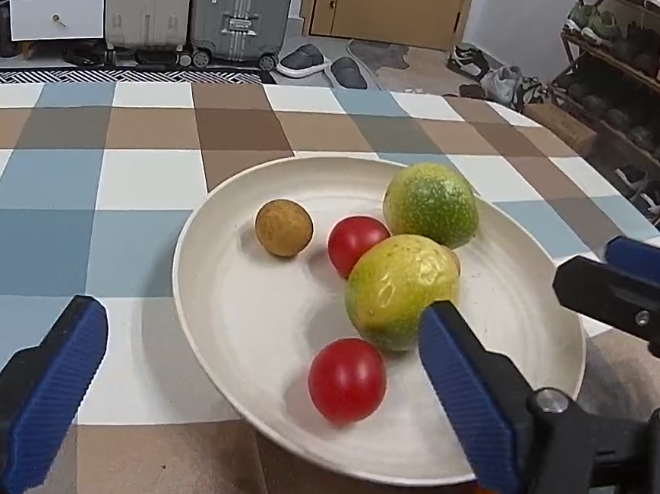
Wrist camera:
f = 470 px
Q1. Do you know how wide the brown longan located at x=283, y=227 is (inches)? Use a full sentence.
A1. The brown longan located at x=283, y=227 is approximately 1.4 in in width.

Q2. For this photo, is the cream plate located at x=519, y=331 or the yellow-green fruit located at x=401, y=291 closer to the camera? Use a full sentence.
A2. When the cream plate located at x=519, y=331 and the yellow-green fruit located at x=401, y=291 are compared by distance to the camera, the closer is the yellow-green fruit.

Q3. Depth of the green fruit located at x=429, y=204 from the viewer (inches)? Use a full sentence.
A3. The green fruit located at x=429, y=204 is at a depth of 10.3 in.

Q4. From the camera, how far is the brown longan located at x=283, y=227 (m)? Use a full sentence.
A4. The camera sees the brown longan located at x=283, y=227 at a depth of 0.260 m.

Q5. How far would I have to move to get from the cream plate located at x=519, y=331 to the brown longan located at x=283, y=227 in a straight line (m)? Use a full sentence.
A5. A straight line from the cream plate located at x=519, y=331 to the brown longan located at x=283, y=227 would be 0.156 m long.

